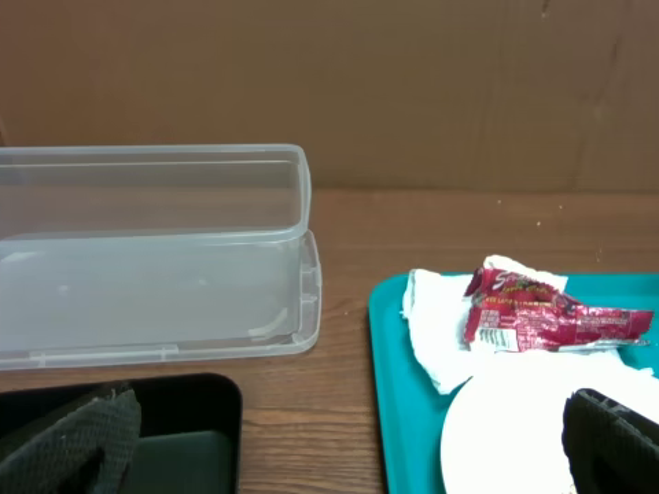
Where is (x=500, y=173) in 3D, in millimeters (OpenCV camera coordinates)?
(233, -100, 595)

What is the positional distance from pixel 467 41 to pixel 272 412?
45.5 cm

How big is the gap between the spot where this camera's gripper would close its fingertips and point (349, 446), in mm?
197

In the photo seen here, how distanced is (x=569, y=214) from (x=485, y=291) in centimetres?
30.2

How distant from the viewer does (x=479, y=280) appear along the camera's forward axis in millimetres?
333

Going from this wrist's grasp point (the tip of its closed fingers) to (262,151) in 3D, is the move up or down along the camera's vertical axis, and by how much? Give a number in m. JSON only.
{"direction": "up", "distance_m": 0.125}

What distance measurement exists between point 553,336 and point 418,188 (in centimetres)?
32.6

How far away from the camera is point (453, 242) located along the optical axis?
487mm

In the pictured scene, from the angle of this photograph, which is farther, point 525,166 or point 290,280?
point 525,166

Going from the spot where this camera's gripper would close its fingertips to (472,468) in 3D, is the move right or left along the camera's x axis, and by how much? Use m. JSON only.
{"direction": "right", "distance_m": 0.076}

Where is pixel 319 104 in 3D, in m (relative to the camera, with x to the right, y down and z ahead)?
(-0.012, -0.176, 0.554)

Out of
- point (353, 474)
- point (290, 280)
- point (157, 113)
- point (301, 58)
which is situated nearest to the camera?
point (353, 474)

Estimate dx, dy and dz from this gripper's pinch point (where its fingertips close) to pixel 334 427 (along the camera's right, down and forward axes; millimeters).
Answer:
(-1, 81, 189)

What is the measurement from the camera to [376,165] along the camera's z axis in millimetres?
594

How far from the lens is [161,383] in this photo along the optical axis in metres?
0.27

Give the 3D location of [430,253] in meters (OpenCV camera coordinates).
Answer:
(0.107, 0.007, 0.467)

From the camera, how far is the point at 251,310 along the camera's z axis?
1.065 ft

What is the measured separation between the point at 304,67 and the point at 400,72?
0.377 ft

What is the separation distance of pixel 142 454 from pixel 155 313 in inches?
3.66

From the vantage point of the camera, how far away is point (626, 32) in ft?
1.64

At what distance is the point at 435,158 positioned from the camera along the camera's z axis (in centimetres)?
58.7

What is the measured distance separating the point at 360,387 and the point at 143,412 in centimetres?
13.9

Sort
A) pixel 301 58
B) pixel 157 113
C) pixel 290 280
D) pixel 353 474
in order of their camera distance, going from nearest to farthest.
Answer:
pixel 353 474, pixel 290 280, pixel 301 58, pixel 157 113

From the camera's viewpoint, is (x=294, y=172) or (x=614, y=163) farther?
(x=614, y=163)

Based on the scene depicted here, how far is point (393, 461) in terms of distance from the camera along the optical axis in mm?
249

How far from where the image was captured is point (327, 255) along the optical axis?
46.6cm

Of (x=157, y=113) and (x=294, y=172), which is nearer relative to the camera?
(x=294, y=172)
